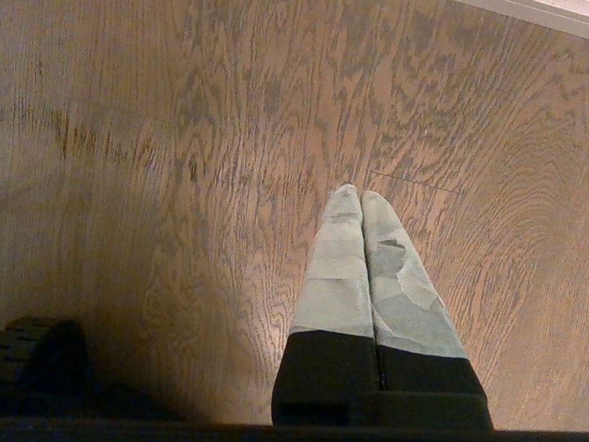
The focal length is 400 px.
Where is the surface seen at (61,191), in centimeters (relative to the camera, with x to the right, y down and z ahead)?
(-29.2, -3.6, 51.6)

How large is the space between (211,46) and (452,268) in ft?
1.33

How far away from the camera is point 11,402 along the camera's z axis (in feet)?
1.27

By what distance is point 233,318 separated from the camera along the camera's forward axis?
54.4 centimetres

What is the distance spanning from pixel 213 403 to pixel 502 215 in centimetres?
48.0

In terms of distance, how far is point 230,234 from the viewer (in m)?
0.52

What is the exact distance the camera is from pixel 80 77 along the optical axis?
0.48 metres

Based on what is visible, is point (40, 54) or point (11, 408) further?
point (40, 54)

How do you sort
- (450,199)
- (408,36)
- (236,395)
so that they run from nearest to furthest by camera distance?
(408,36)
(450,199)
(236,395)

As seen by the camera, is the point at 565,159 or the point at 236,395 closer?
the point at 565,159

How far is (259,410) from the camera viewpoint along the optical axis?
57.8cm

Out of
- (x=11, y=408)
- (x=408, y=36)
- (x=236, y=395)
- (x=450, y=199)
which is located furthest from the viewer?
(x=236, y=395)

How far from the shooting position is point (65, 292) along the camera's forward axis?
0.55m

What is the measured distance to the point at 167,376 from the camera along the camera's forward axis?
572mm

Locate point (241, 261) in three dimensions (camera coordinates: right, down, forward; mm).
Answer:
(-68, 53, 523)

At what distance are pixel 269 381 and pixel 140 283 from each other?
224mm

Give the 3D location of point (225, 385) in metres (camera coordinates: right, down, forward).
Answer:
(-0.098, 0.235, 0.571)

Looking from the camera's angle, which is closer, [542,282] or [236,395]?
[542,282]

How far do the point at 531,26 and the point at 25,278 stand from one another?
0.71m

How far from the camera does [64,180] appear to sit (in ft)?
1.68

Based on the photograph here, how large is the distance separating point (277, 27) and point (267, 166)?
15.8 cm

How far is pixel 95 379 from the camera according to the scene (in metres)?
0.58

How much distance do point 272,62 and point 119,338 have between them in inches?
16.51
